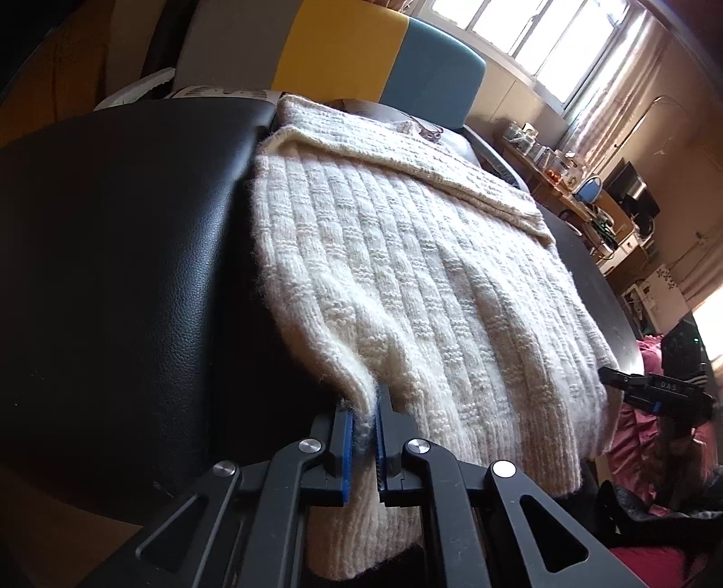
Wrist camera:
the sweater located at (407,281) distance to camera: 18.2cm
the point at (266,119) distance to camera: 31.0cm
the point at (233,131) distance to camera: 26.3cm
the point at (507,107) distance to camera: 102.6cm
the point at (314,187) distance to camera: 20.5cm
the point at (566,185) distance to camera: 117.4cm
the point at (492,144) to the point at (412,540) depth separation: 110.5cm
